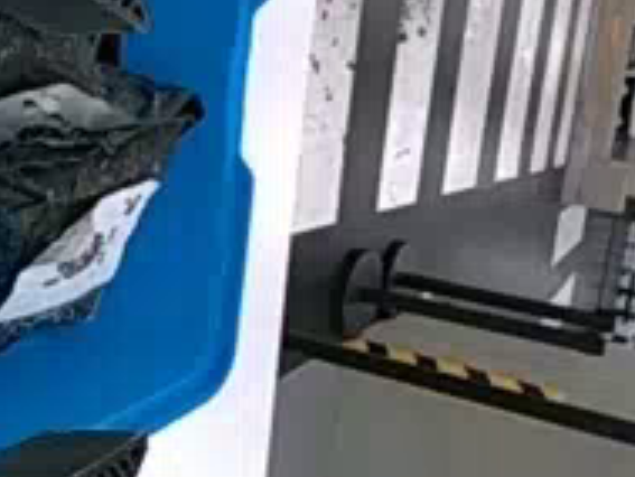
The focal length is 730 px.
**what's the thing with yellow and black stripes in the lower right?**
It looks like a strip of hazard tape along a dark edge.

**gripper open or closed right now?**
can't tell from this view

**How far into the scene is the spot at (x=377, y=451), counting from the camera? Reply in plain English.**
I'd say 8.6 feet.

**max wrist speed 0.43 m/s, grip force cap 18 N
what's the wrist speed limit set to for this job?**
The wrist speed limit is 0.43 m/s.

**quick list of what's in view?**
blue bin, dark crumpled plastic with a white label, black bars with round ends, striped tape, light and dark stripes

